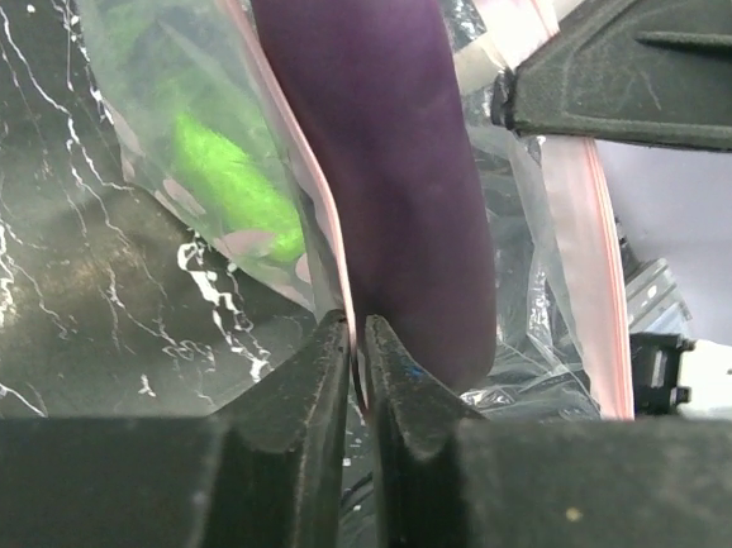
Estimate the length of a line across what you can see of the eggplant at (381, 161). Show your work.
Physical size ≈ 3.9 cm
Endpoints: (325, 175), (468, 140)
Size in the image = √((468 − 325)² + (175 − 140)²) = 147 px
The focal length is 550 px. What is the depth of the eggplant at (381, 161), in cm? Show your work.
Distance = focal length × physical size / size in the image = 550 × 3.9 / 147 = 14.6 cm
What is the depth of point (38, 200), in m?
0.366
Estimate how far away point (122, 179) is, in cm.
39.8
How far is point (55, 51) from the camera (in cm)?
39.2
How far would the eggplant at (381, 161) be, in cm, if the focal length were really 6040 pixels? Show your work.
Distance = focal length × physical size / size in the image = 6040 × 3.9 / 147 = 160.2 cm
